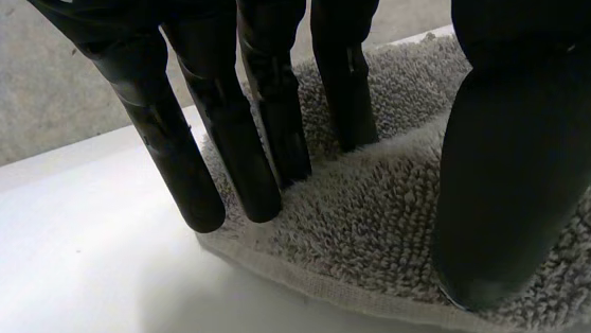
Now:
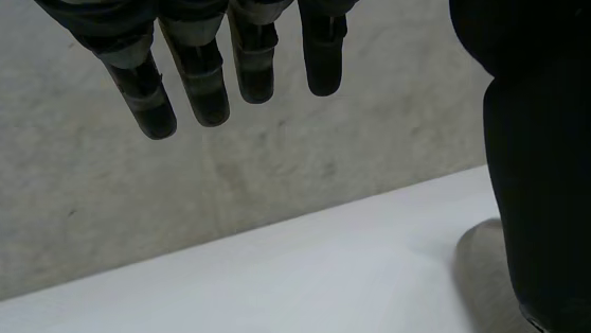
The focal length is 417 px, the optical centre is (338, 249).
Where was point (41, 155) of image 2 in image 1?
out of view
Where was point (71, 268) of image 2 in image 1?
[85, 123]
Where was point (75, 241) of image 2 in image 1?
[85, 88]
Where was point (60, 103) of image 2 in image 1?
out of view
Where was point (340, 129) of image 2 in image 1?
out of view
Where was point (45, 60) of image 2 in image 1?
out of view
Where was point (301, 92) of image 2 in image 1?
out of view
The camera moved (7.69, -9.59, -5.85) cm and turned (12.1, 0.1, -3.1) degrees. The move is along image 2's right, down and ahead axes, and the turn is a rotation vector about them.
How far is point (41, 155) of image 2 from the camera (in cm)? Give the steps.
Same point in image 1: out of view, so can't triangulate
Estimated depth ≈ 57.2 cm
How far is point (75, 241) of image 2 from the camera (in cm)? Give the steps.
Same point in image 1: (85, 88)
Lens distortion: small
Corrected for the turn = (85, 88) rotated by (-12.1, -0.1, 3.1) degrees = (105, 170)
Disparity in y = 170 - 241 = -71 px
Pixels from centre = 170 - 249 = -79 px
Depth = (focal length × move down - pixels from centre × move ahead) / disparity = (417 × (-9.59) - (-79) × (-5.85)) / (-71) = (-3999.03 - 462.15) / (-71) = -4461.18 / (-71) = 62.8 cm
